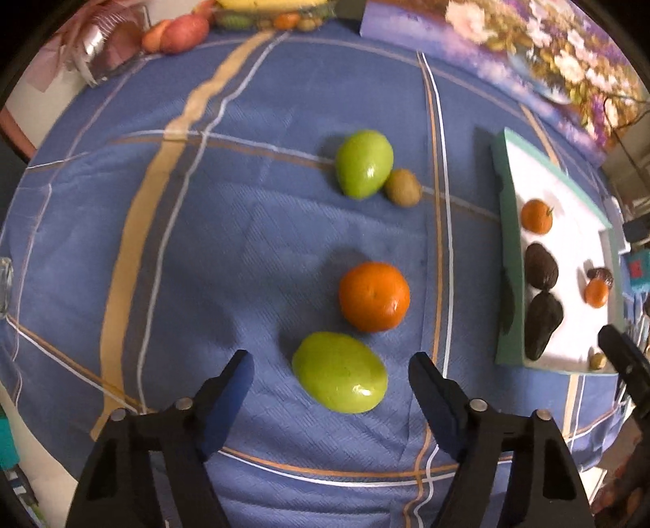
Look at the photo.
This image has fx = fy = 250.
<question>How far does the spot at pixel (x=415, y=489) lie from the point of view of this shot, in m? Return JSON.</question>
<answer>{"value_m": 0.123}</answer>
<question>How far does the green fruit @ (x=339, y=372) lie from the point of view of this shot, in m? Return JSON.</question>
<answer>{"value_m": 0.108}</answer>
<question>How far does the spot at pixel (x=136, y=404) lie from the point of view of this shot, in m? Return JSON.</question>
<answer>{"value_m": 0.116}</answer>
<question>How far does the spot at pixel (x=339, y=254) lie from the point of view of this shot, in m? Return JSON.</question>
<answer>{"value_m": 0.151}</answer>
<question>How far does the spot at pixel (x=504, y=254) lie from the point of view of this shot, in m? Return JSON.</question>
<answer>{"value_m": 0.163}</answer>
